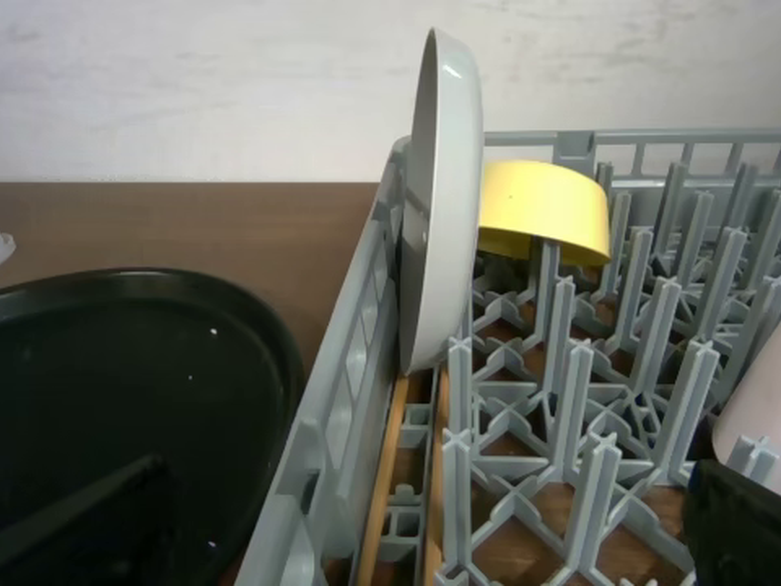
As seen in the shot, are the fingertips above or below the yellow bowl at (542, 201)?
Below.

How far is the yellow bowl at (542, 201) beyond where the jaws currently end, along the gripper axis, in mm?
225 millimeters.

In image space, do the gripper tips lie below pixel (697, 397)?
Yes.

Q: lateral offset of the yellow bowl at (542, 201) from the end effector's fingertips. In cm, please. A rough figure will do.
Right 6 centimeters.

